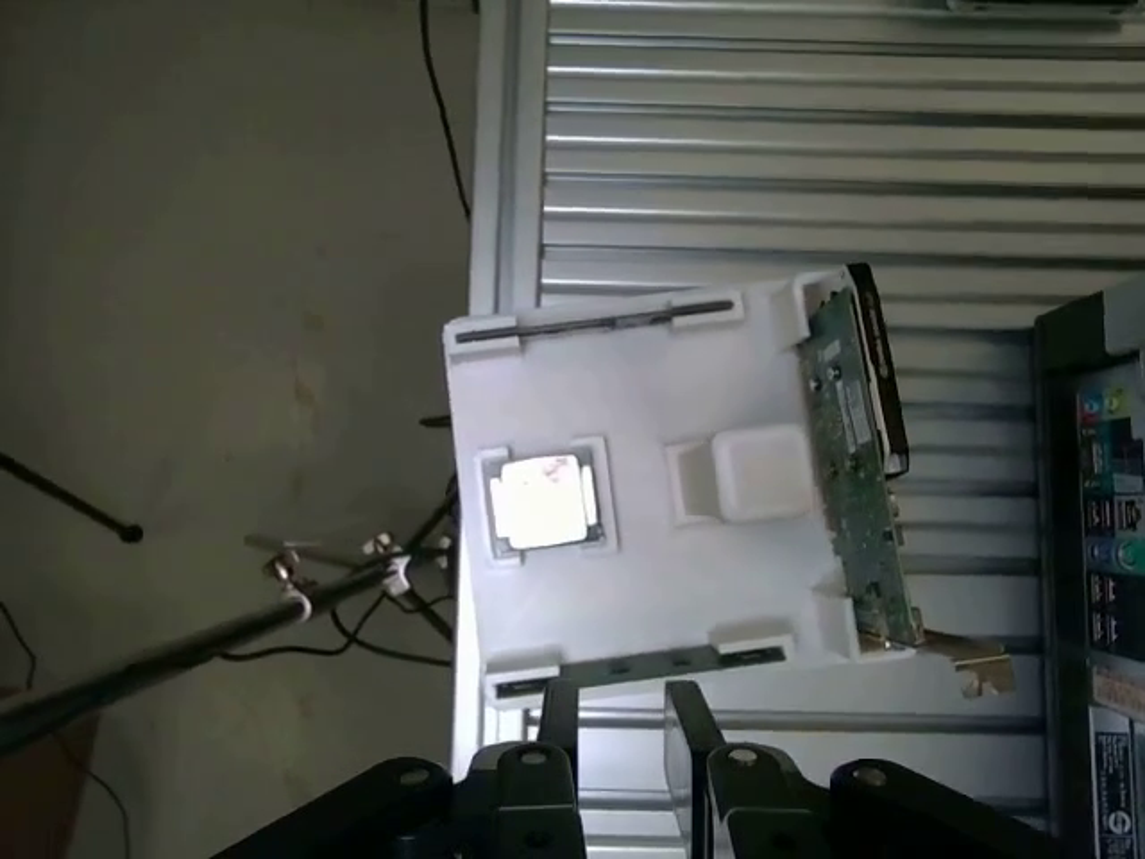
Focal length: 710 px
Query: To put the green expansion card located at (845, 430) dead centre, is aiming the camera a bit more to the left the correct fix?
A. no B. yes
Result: A.
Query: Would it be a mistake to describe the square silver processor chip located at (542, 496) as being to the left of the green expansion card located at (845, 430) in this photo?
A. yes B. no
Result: B.
